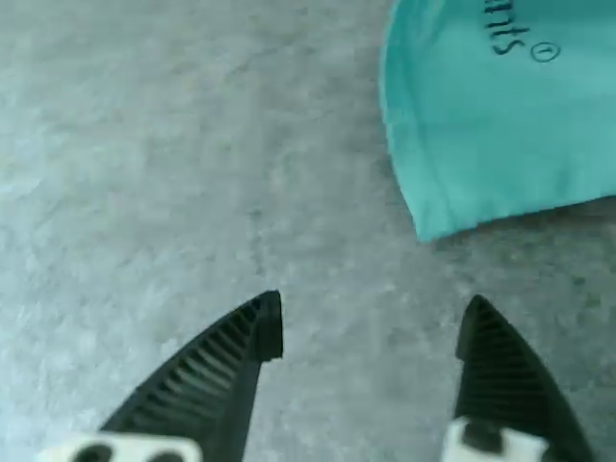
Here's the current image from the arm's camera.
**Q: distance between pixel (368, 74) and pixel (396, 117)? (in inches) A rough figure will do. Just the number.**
1

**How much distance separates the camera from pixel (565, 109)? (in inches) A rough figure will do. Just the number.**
8

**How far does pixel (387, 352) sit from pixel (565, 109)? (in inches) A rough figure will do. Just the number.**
6

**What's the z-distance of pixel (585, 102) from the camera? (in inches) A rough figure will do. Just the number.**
8

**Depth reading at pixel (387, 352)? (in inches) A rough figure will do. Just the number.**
9

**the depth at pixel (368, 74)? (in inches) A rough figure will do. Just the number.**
9

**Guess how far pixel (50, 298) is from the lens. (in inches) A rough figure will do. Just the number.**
10

